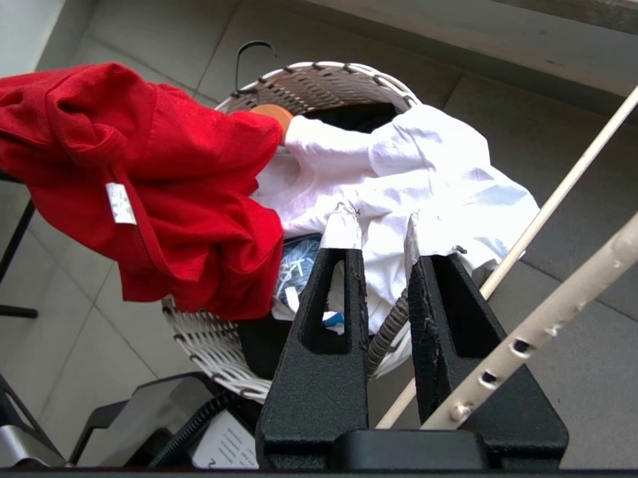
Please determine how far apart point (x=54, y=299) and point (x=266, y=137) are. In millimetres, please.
1123 mm.

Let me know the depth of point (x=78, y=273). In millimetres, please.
1195 mm.

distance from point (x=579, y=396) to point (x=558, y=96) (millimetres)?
424 mm.

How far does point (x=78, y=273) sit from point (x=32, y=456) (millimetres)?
764 mm.

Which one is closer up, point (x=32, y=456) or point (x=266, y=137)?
Point (x=266, y=137).

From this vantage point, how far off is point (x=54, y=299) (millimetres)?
1241 mm.

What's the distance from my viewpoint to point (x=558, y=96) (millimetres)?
608 mm.

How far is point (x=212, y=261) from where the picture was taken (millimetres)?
389 mm.

